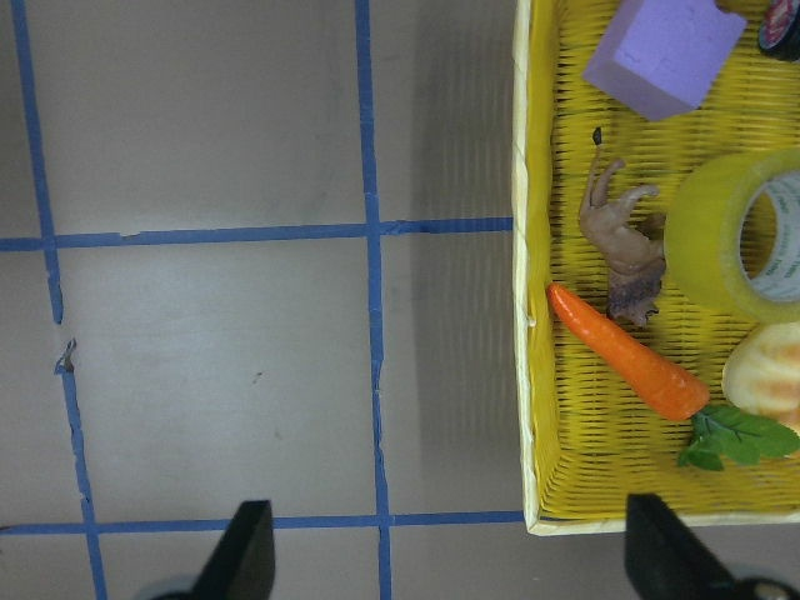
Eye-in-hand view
left/right distance from the fingertips to the tape -> right by 17.7cm
Where is the tape vertically relative to where my hand is pointing, in the wrist camera image? -> up by 10.0cm
how far is the hand from the wicker basket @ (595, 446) at the finger tips -> about 31.6cm
